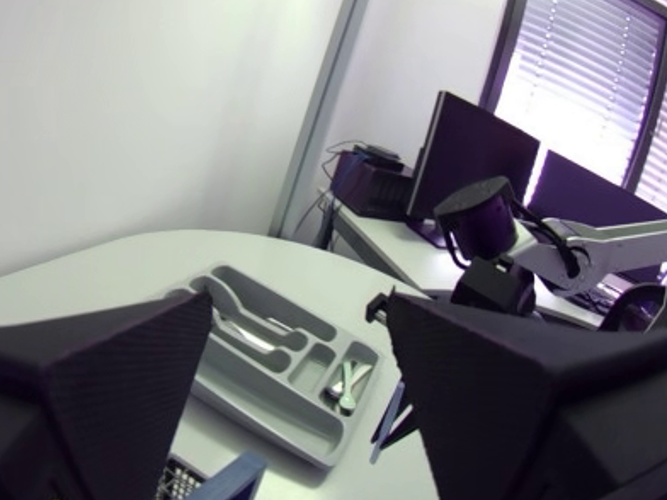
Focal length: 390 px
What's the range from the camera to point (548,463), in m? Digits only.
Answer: 0.045
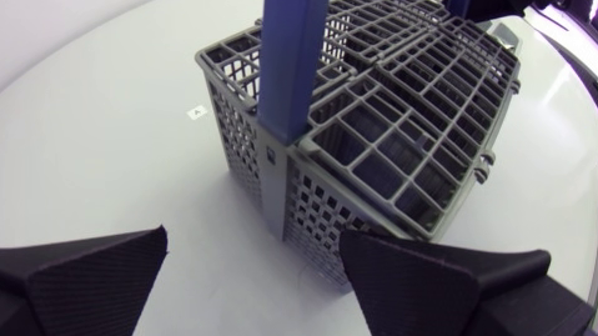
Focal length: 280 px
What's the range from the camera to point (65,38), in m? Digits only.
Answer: 0.367
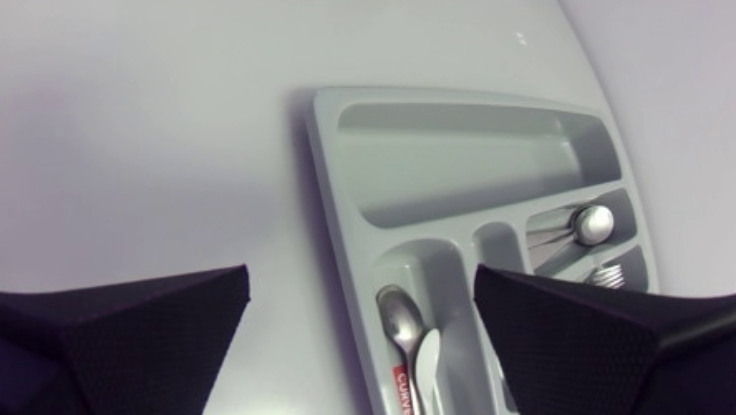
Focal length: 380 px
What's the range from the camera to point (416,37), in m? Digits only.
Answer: 0.309
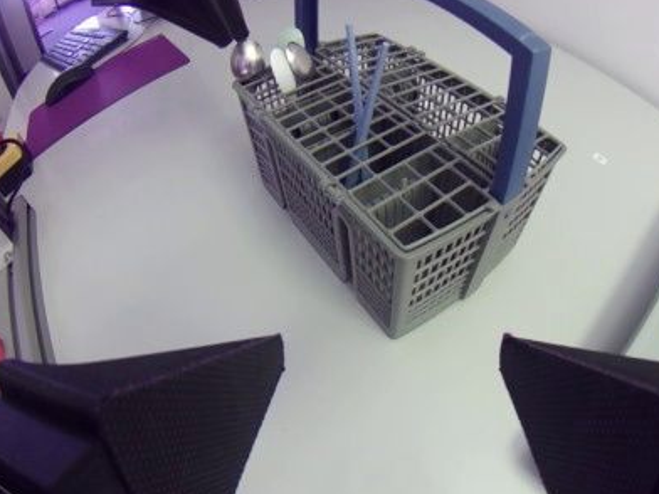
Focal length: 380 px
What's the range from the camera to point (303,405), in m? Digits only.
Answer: 0.255
